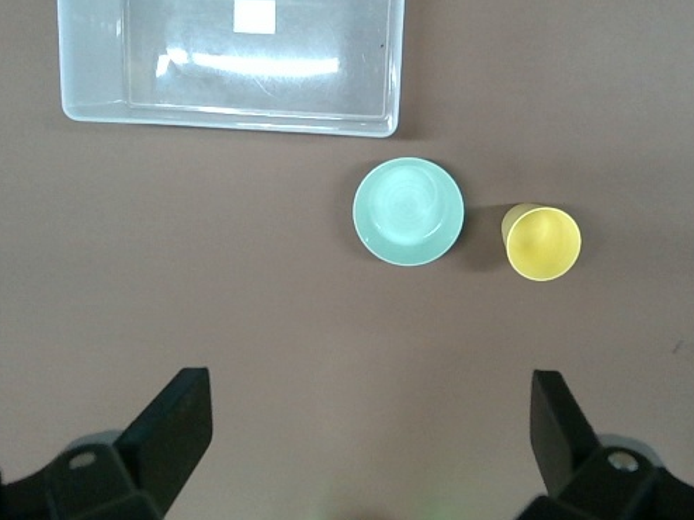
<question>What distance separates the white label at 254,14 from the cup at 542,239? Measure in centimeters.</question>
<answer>around 39.5 centimeters</answer>
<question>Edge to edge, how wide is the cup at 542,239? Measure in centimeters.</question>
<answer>around 8.0 centimeters</answer>
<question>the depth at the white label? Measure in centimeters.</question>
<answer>around 59.3 centimeters</answer>
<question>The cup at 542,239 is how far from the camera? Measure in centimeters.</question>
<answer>around 57.7 centimeters</answer>
